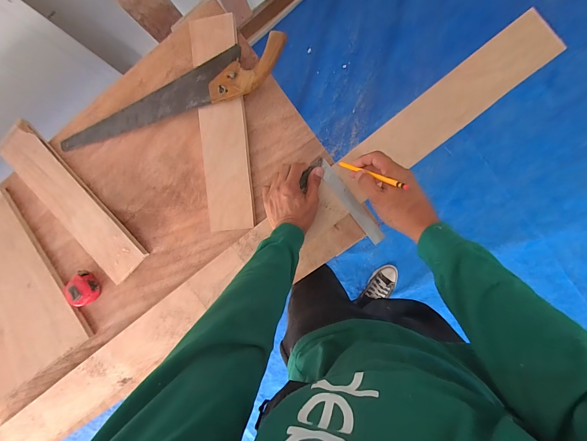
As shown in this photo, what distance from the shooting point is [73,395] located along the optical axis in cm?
65.7

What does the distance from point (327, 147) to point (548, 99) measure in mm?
866

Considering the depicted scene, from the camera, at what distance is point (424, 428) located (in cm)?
24.9

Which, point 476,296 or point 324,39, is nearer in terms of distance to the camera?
point 476,296

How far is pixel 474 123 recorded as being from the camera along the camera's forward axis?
3.857ft

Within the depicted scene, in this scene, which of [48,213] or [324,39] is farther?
[324,39]

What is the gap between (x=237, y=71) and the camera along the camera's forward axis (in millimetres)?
571

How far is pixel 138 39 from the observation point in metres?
1.019

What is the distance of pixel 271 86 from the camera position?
23.88 inches

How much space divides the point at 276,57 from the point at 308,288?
19.55 inches

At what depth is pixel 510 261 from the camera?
1.200m

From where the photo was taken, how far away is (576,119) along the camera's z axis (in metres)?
1.145

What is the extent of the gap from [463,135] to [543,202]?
0.416 meters

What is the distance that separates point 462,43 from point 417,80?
22.6cm

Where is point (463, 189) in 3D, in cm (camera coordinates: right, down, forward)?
(70.8, -13.0, 121.5)

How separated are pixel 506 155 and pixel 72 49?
1.533 m

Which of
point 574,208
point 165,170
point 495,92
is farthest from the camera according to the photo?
point 574,208

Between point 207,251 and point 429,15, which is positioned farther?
point 429,15

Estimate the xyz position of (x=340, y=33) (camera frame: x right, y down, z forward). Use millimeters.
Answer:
(202, -806, 1259)

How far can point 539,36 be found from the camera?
51.2 cm

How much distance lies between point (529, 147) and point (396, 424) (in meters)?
1.341

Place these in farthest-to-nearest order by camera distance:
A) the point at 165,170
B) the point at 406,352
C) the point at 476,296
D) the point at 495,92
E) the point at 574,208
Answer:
1. the point at 574,208
2. the point at 165,170
3. the point at 495,92
4. the point at 406,352
5. the point at 476,296

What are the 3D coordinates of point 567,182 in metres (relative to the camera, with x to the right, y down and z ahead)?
(1.097, -0.153, 1.168)
